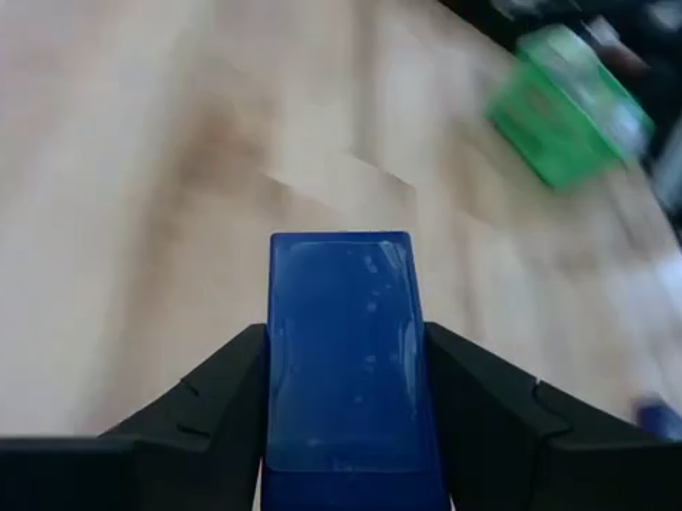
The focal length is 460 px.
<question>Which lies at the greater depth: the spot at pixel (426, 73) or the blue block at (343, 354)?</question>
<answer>spot at pixel (426, 73)</answer>
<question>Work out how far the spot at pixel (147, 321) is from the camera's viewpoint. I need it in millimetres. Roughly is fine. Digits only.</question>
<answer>151</answer>
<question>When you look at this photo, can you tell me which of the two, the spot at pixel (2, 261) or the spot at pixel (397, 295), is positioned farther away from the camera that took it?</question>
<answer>spot at pixel (2, 261)</answer>
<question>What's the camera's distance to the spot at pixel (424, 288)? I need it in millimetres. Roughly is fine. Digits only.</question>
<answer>240</answer>
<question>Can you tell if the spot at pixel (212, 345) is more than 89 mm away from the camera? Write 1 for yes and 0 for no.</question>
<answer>1</answer>
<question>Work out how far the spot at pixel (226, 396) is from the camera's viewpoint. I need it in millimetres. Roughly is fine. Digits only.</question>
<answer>67</answer>
